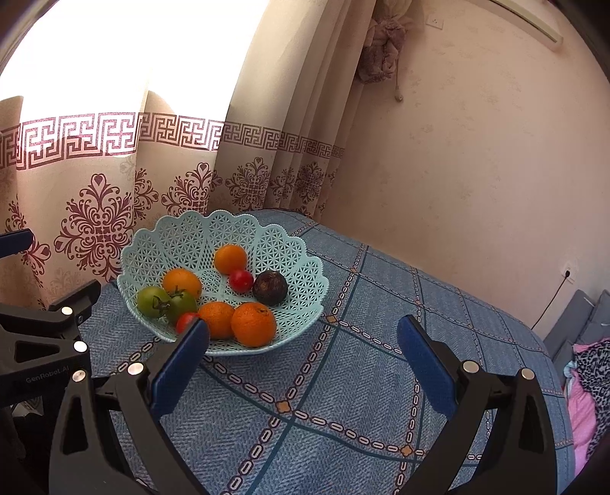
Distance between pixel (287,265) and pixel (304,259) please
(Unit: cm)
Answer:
Somewhere around 2.4 cm.
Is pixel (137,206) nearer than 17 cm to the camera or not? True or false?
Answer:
False
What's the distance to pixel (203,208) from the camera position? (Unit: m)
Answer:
Approximately 0.368 m.
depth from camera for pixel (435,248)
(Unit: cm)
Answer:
About 101.1 cm from the camera.
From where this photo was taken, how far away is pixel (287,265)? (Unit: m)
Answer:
It's 0.294 m away.
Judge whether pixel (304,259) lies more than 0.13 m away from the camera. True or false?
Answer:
True
